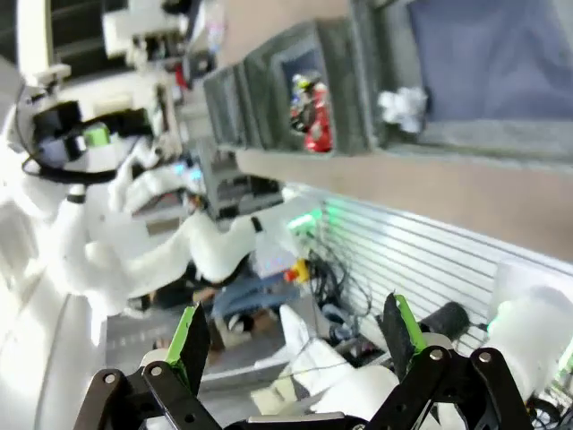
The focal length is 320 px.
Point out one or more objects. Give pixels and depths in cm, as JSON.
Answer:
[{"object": "wad", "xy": [403, 105], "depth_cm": 35.4}]

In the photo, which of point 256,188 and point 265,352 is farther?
point 265,352

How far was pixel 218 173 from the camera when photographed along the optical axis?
2303 millimetres

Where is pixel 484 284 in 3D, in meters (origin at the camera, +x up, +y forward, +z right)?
(-0.115, 0.517, 0.370)

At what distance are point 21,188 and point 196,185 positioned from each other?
203.2 centimetres

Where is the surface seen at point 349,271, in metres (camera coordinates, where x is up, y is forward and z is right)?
(-0.147, 0.946, 0.193)

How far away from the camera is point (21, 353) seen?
1698mm

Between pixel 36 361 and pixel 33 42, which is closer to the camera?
pixel 36 361

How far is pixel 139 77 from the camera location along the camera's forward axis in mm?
4386

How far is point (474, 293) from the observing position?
0.545m

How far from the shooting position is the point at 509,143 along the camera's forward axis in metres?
0.273

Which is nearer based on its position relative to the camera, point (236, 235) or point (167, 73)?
point (236, 235)

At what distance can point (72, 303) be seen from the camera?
322.6 centimetres

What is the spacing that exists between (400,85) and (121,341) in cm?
449.9

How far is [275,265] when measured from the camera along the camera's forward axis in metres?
2.929

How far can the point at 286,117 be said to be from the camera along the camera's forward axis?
692 millimetres

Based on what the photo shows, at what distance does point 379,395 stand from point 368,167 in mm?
353

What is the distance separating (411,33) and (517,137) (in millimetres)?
186
